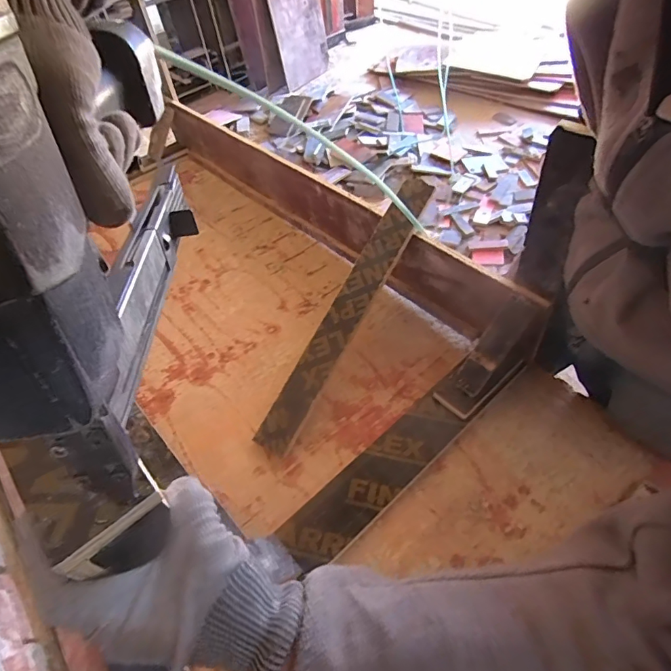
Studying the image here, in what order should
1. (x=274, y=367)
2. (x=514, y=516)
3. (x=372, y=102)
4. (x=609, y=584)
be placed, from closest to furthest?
1. (x=609, y=584)
2. (x=514, y=516)
3. (x=274, y=367)
4. (x=372, y=102)

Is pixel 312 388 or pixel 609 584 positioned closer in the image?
pixel 609 584

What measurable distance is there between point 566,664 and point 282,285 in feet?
2.561

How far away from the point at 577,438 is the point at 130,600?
0.637 m

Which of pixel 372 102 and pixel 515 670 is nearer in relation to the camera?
pixel 515 670

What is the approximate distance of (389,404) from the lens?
737 millimetres

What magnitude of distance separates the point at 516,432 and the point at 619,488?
0.148 meters

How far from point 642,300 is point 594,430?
0.332 m

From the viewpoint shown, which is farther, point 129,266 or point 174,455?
point 174,455

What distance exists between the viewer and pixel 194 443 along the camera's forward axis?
720mm

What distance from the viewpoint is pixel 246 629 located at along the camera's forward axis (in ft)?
0.837

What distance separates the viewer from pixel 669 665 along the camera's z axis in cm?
22.3

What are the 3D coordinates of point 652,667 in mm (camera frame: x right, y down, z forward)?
(157, 165, 224)

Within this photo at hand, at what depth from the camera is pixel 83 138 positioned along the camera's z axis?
180 mm

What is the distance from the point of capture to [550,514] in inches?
23.89

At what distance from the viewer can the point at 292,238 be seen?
1034 mm

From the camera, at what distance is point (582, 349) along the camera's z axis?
605mm

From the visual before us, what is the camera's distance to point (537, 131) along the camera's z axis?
2.329m

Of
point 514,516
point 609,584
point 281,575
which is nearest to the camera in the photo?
point 609,584

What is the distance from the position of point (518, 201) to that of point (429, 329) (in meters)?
1.436

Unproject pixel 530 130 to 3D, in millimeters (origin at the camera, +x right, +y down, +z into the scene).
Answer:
(1006, -1059, 2338)

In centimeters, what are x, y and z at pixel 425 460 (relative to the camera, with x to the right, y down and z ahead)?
(13.1, 18.1, 65.4)

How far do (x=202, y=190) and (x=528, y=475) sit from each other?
104.1cm
